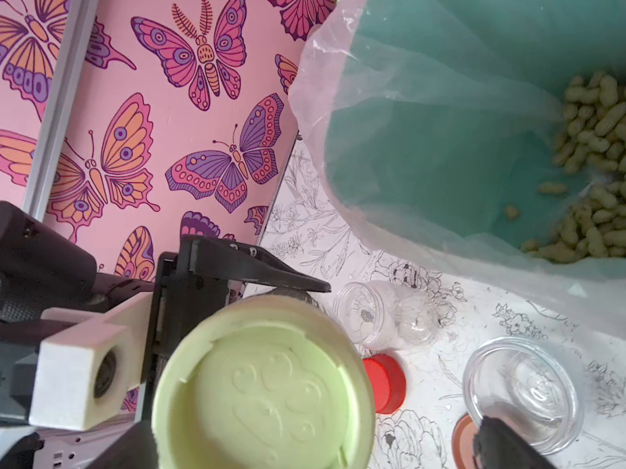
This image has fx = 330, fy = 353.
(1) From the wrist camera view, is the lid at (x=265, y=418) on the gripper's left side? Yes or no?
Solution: Yes
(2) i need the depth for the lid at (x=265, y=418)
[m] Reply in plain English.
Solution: 0.119 m from the camera.
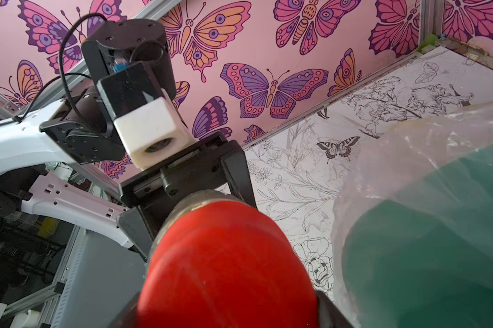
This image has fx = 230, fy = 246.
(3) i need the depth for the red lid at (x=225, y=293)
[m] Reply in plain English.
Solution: 0.076 m from the camera.
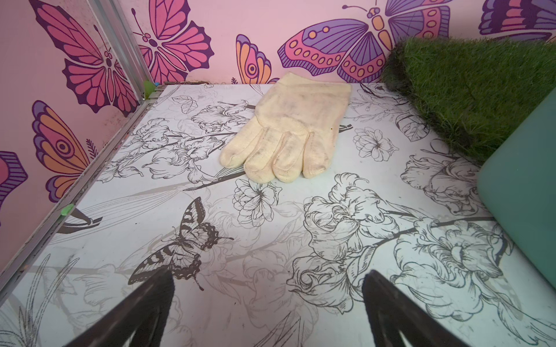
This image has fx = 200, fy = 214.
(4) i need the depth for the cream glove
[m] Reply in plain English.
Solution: 0.281 m from the camera.
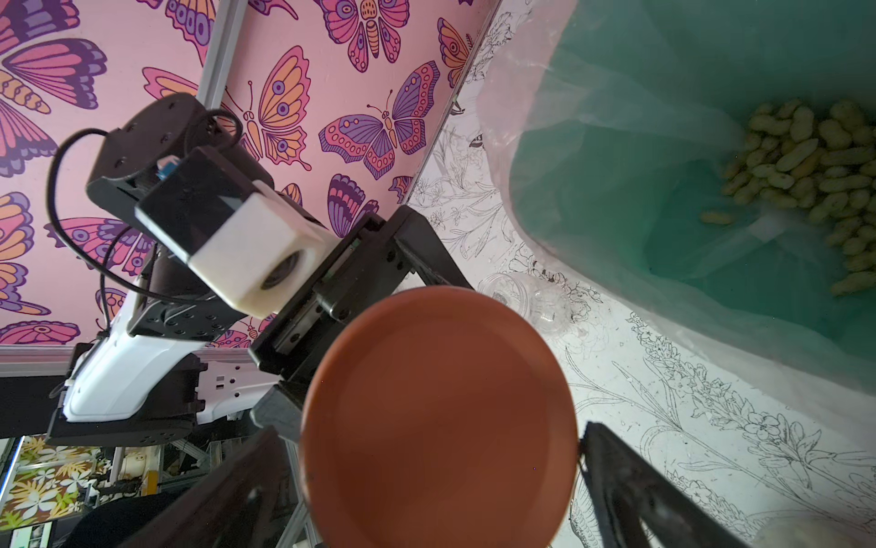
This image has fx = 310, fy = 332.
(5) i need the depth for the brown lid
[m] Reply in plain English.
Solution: 0.088 m from the camera.
